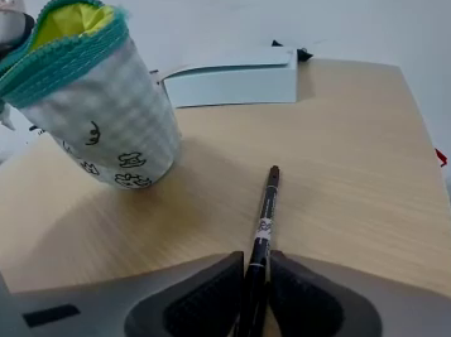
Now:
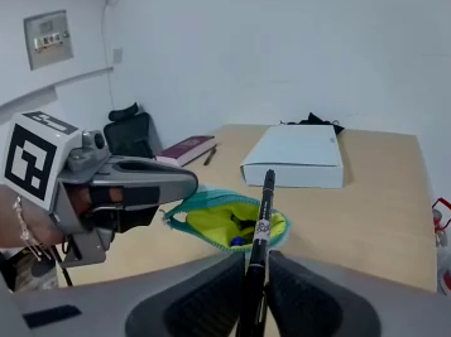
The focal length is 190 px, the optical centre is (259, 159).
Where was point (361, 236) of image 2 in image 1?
[316, 156]
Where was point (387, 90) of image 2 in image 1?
[365, 10]
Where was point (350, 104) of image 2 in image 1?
[321, 27]
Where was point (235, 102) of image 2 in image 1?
[191, 37]
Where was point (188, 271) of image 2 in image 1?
on the gripper
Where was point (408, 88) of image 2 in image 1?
[391, 9]
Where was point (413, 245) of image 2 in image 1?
[406, 173]
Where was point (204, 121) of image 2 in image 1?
[160, 64]
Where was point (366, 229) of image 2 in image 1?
[326, 146]
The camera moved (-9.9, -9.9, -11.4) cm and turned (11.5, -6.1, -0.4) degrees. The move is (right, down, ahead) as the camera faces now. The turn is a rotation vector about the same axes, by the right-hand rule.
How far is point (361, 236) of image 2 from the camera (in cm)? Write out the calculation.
Same point in image 1: (316, 156)
Lens distortion: too large to triangulate
Estimated depth ≈ 29.3 cm
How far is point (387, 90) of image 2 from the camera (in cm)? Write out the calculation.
Same point in image 1: (365, 10)
Lens distortion: too large to triangulate
Estimated depth ≈ 60.8 cm
